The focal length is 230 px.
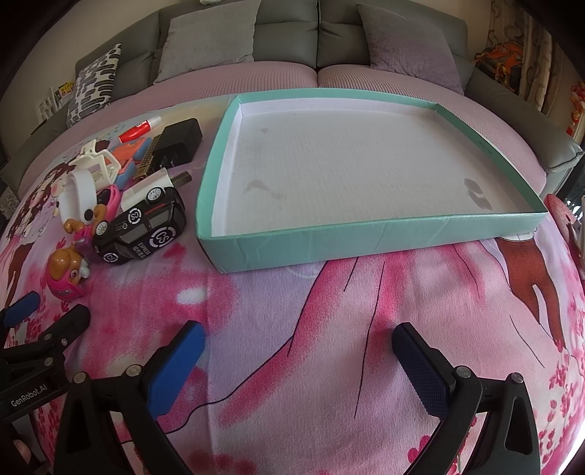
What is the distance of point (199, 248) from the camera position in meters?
0.130

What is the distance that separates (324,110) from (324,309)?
247mm

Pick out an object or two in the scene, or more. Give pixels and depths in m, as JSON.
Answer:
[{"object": "car", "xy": [143, 230], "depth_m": 0.113}, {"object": "teal tray", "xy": [365, 234], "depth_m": 0.100}]

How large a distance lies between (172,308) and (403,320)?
124mm

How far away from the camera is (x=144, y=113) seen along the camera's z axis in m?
0.309

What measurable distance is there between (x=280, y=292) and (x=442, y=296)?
9.3 centimetres

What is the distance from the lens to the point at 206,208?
113 mm

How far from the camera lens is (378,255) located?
0.126 metres

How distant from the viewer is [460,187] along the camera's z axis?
0.513ft

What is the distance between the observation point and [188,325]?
0.095m

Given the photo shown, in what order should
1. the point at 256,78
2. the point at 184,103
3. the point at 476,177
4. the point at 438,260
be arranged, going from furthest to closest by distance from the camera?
the point at 256,78 > the point at 184,103 > the point at 476,177 > the point at 438,260

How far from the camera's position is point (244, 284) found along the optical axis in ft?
0.384

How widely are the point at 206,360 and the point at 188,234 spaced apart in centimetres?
8.2

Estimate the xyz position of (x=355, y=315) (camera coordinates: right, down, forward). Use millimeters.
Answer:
(30, 29, 108)

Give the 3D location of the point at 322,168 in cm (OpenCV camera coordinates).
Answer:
(2.0, -7.0, 16.5)

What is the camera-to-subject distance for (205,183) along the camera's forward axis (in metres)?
0.119

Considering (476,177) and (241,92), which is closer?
(476,177)

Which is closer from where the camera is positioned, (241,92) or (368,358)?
(368,358)
